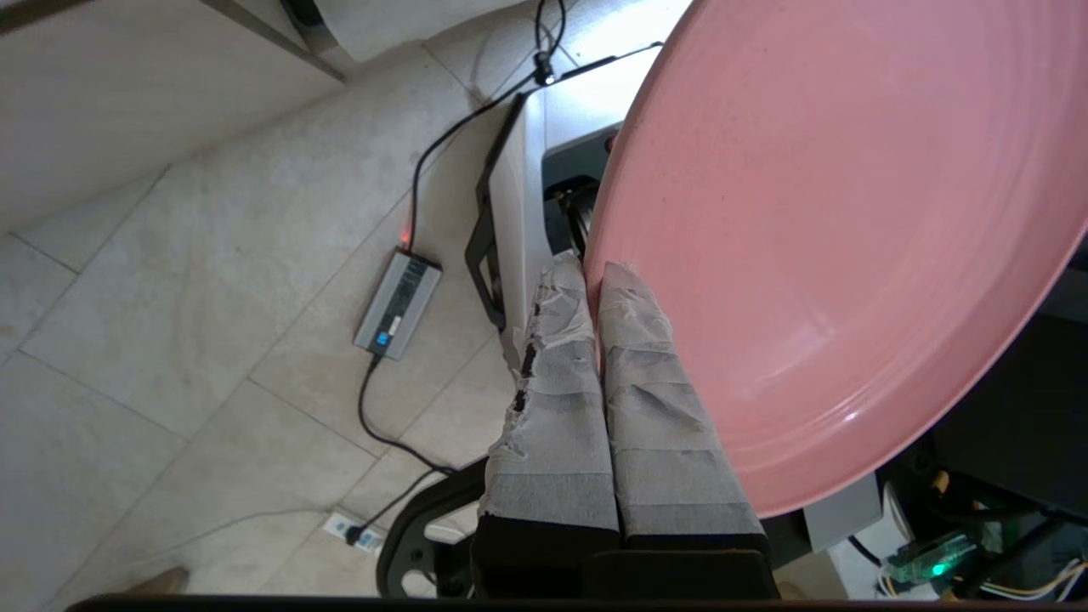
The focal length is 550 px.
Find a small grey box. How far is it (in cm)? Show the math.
Position in the image: (410, 281)
Opposite edges: (374, 353), (420, 257)
Apparent size = sqrt((420 - 374)^2 + (353 - 257)^2) = 106 px
Actual size: about 21.5 cm
Distance from the camera = focal length * actual size / apparent size = 550 * 21.5 / 106 = 111.6 cm
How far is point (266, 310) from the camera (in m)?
1.072
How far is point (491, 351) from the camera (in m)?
1.213
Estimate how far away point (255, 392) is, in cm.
111.8
